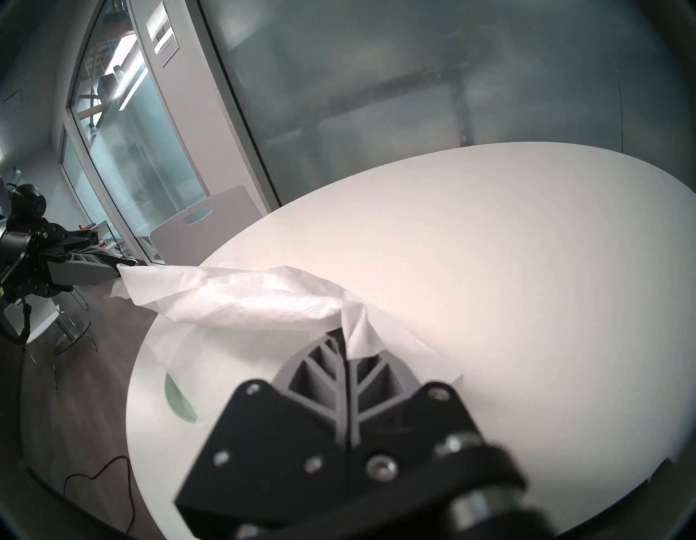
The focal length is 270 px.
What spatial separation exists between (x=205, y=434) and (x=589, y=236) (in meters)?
0.45

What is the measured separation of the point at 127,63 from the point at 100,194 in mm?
2658

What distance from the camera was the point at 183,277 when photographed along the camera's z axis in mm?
185

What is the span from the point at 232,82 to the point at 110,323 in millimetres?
2805

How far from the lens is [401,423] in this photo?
66 mm

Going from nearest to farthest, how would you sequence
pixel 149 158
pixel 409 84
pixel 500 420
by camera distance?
pixel 500 420
pixel 409 84
pixel 149 158

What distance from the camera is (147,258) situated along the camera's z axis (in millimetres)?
3702

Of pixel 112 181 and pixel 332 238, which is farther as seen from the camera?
pixel 112 181

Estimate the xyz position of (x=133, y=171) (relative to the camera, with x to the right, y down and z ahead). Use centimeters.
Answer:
(-209.2, -94.7, 232.4)

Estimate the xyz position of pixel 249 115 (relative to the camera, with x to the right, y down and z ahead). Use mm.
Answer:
(-447, -719, 1179)

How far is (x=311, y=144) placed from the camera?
111.9 centimetres

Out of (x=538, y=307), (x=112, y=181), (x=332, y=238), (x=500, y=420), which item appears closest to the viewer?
(x=500, y=420)

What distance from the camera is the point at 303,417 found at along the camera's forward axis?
66 millimetres

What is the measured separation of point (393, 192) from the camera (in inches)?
23.05

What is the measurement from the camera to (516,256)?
27.9cm

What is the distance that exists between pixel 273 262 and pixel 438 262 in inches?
10.91

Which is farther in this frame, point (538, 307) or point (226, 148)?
point (226, 148)

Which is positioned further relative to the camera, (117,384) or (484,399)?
(117,384)

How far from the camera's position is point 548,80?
0.56 meters

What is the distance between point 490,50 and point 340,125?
572 mm

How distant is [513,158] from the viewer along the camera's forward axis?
21.90 inches

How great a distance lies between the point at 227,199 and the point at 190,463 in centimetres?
111.3

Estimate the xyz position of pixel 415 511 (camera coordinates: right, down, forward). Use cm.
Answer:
(1.4, 4.9, 4.4)
